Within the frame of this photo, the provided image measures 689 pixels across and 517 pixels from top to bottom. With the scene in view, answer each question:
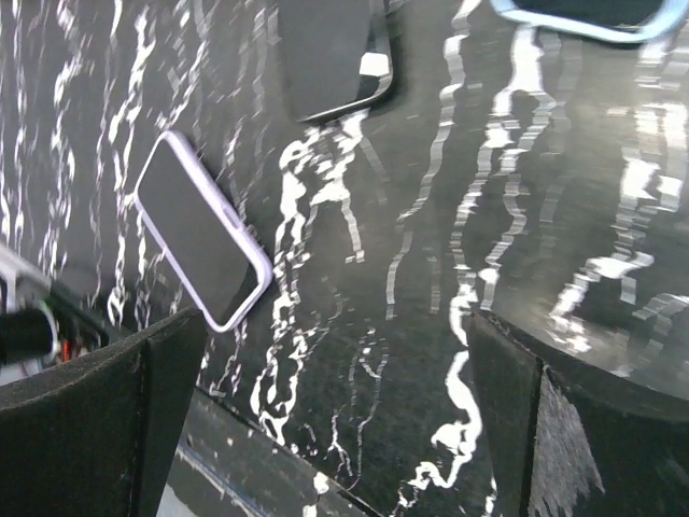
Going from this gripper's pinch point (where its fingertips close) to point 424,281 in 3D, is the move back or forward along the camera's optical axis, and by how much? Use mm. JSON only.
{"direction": "forward", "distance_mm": 112}

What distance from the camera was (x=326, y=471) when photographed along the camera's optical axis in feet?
1.059

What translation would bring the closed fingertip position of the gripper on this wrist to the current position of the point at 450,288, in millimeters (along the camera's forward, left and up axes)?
(104, -61, 3)

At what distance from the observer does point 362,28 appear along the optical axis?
0.252 m

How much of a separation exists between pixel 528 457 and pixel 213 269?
11.53 inches

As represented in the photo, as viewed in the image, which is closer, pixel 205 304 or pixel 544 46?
pixel 544 46

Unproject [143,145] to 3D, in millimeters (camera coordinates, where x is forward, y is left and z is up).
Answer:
(400, 170, 95)

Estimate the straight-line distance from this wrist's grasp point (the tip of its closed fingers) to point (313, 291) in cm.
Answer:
16.1

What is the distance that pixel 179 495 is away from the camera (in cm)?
43.3

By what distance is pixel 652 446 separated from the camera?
55 mm

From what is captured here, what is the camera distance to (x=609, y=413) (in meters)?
0.065

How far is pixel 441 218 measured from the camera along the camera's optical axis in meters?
0.251

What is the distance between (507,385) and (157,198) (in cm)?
34.7

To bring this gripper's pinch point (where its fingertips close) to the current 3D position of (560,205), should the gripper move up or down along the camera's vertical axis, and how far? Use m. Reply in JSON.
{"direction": "up", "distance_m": 0.044}

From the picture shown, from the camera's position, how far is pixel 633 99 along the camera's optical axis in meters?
0.193

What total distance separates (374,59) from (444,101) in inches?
1.75

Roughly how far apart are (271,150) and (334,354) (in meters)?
0.143

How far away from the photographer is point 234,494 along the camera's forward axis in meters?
0.384

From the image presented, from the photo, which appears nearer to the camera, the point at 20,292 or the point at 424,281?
the point at 424,281

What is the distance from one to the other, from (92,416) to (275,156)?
249 mm

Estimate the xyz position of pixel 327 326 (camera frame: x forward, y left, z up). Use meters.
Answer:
(0.306, 0.011, -0.045)

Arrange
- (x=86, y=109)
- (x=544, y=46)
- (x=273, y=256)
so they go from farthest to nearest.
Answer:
1. (x=86, y=109)
2. (x=273, y=256)
3. (x=544, y=46)

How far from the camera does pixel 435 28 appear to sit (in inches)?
9.45

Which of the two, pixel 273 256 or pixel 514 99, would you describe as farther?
pixel 273 256

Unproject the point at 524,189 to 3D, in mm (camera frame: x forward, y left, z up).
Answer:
(224, -88, 34)

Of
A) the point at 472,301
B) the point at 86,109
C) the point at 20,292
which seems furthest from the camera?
the point at 20,292
